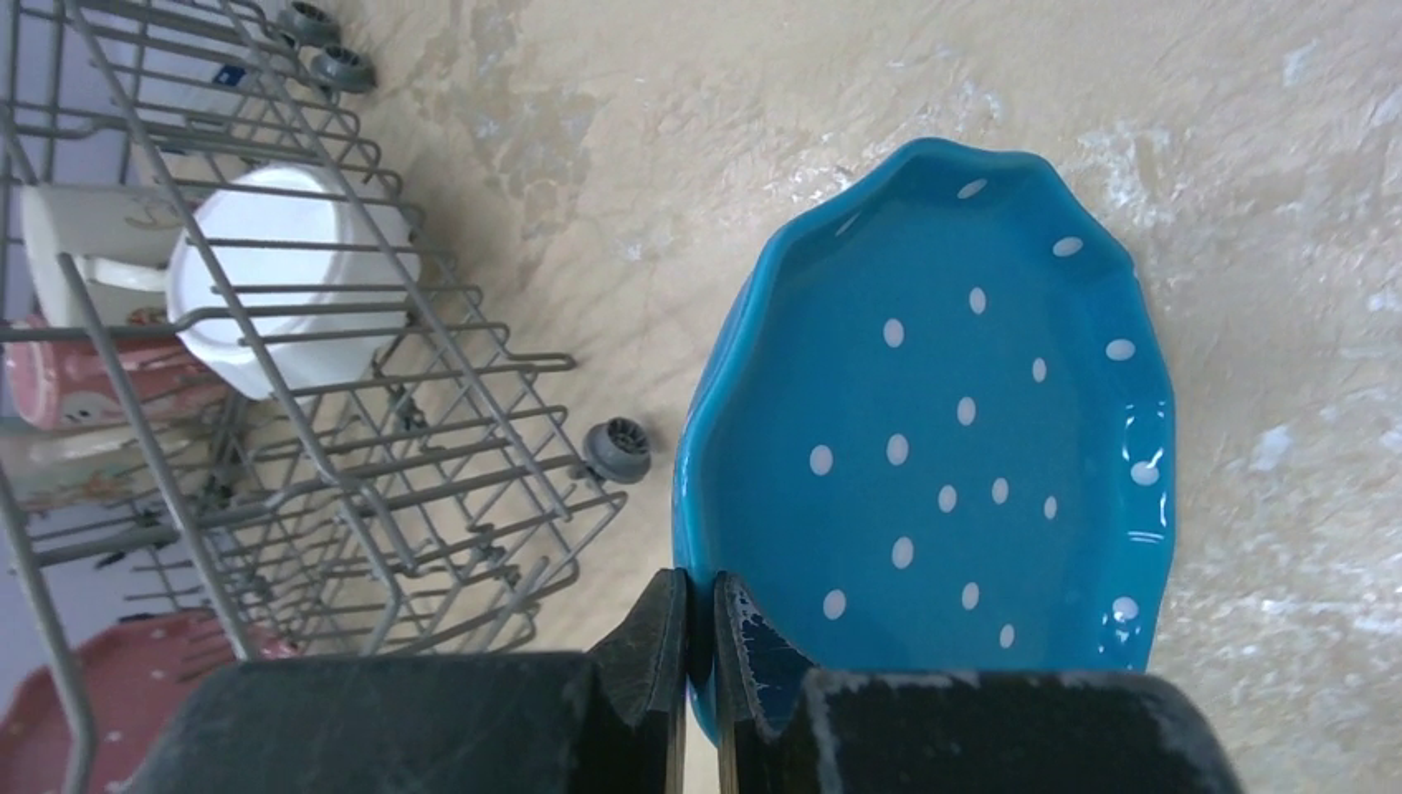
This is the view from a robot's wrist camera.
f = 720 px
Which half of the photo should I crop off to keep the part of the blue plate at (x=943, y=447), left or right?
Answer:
Left
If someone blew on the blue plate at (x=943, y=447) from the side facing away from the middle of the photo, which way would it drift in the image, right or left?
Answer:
Left
